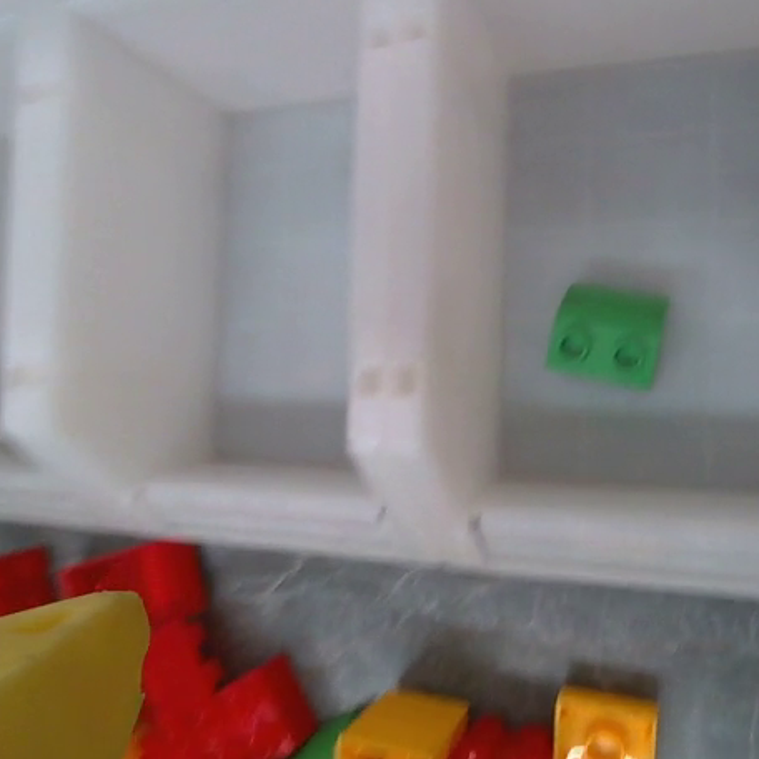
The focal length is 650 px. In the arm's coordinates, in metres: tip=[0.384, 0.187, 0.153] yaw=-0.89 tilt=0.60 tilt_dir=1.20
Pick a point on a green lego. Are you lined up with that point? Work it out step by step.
Green lego: pixel (610, 335)
Where the gripper would land if it went straight down: (581, 529)
Gap right in the image ~ 0.006 m
Gap up in the image ~ 0.054 m
Image right, in the arm's axes = (cos(yaw), sin(yaw)) = (cos(-0.89), sin(-0.89)) = (0.629, -0.777)
Image up, in the arm's axes = (-sin(yaw), cos(yaw)) = (0.777, 0.629)
Move = gap right * image right + gap up * image up = 0.006 * (0.629, -0.777) + 0.054 * (0.777, 0.629) = (0.046, 0.029) m
Target = tip + move = (0.384, 0.187) + (0.046, 0.029) = (0.430, 0.216) m
Length of the move = sqrt(0.046**2 + 0.029**2) = 0.054 m
Lined up (within 0.02 m)? 0.054 >= 0.02, so no
